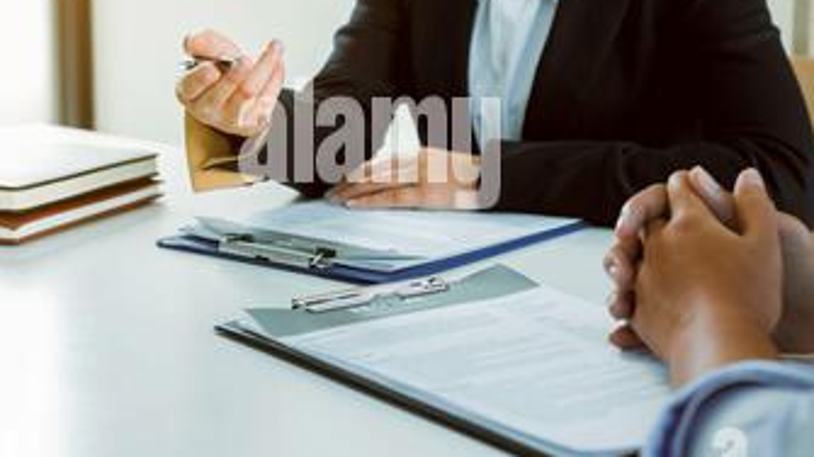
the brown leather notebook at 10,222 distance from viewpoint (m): 1.69
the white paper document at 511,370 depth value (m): 1.29
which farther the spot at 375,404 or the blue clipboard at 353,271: blue clipboard at 353,271
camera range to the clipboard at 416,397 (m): 1.26
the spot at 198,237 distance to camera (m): 1.68
